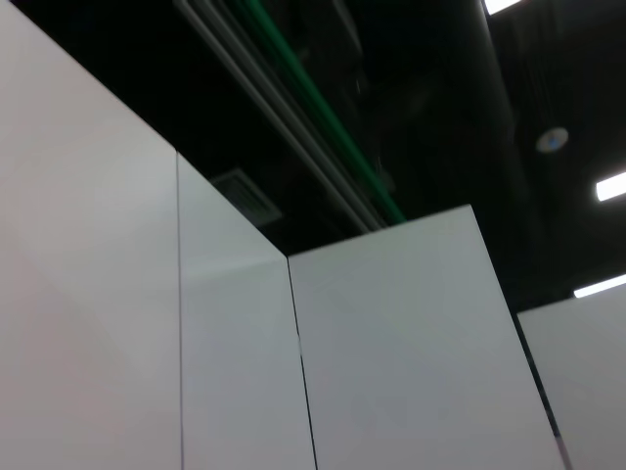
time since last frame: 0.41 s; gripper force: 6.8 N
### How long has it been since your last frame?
0.41 s

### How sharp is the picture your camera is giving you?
It is rather soft and slightly blurry, especially in the dark areas overhead.

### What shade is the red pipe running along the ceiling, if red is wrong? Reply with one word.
Green

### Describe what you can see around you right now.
The view is tilted upwards past tall, plain pale panels with thin dark seams between them. Above them is a dark ceiling with pipes running across it, a vent-like grille and some bright white lights on the right.

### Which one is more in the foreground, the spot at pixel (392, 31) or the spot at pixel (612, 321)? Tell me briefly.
The spot at pixel (612, 321) is in front.

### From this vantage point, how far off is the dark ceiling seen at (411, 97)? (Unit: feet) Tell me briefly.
Maybe 9.5ft.

